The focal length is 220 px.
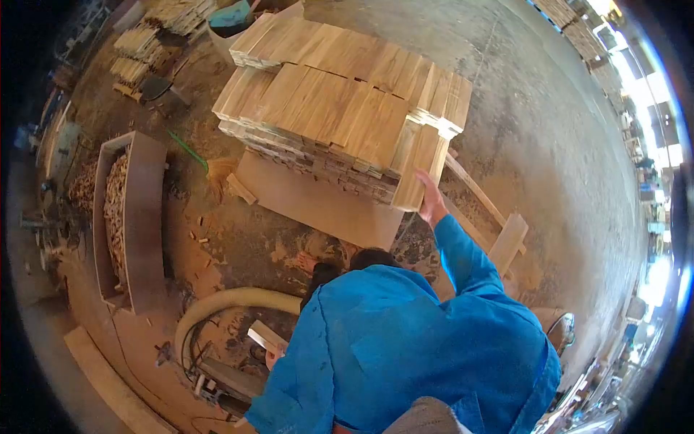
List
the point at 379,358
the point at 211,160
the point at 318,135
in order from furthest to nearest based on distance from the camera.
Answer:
the point at 211,160, the point at 318,135, the point at 379,358

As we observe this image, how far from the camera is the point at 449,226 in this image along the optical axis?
1.679ft

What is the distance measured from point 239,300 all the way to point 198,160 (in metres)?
1.116

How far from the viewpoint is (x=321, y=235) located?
4.763 feet

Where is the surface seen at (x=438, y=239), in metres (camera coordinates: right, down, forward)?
(0.228, 0.053, 0.531)

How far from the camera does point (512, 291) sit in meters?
1.563

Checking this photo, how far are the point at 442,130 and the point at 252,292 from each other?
151.4cm

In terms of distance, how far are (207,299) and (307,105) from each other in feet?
5.151

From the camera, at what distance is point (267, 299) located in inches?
56.81

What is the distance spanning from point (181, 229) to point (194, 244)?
17.4cm

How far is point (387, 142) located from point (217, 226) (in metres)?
1.335

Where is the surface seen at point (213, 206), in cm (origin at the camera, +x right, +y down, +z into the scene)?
(-98.4, -8.8, 141.7)

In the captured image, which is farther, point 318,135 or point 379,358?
point 318,135

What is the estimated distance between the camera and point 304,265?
1446 mm

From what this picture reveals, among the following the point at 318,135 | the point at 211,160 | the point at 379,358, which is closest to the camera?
the point at 379,358

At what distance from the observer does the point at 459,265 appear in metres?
0.430

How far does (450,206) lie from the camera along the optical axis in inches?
61.57

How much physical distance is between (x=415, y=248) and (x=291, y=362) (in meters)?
1.376

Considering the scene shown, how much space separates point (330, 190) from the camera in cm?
243.5

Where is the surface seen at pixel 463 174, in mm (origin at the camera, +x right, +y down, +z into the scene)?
(823, -313, 1418)

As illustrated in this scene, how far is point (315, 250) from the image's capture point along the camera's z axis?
4.781 feet
